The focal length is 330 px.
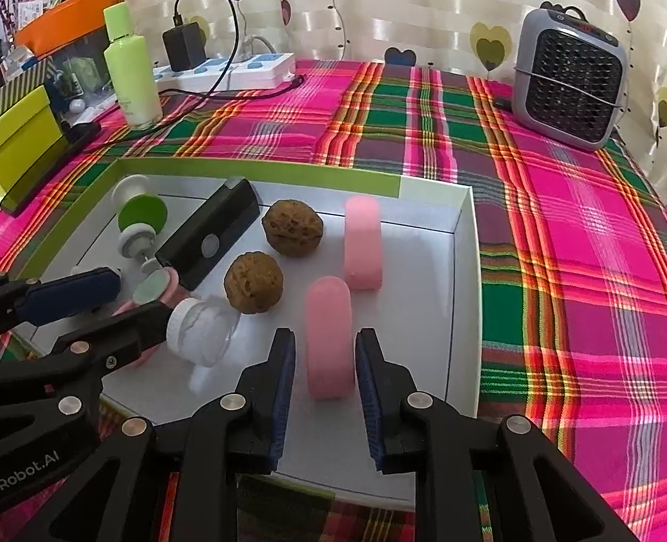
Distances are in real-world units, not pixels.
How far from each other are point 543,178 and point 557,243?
0.077 m

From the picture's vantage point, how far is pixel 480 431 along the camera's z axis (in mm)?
68

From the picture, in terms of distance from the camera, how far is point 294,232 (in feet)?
0.515

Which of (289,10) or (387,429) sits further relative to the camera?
(289,10)

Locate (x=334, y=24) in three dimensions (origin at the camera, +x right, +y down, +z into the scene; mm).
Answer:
(5, -355, 375)

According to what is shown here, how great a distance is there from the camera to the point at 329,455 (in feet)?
0.375

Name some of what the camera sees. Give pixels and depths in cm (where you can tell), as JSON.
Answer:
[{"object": "pink capsule-shaped case", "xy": [329, 346], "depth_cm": 11.8}, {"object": "clear jar", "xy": [201, 331]}, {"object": "pink-and-green plaid cloth", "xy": [591, 272], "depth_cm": 16.0}]

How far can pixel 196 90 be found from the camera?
13.48 inches

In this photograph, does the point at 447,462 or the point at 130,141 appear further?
the point at 130,141

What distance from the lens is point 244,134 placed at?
261 mm

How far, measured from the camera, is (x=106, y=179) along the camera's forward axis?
188 mm

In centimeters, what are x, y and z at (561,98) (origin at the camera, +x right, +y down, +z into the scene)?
(21.9, -15.9, 22.1)

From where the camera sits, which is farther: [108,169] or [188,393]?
[108,169]

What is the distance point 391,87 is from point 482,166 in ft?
0.557

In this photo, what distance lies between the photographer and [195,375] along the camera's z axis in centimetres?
13.6

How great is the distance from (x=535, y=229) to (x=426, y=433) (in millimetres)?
172

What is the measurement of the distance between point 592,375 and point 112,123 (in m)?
0.534

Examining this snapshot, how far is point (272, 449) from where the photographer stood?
0.226ft
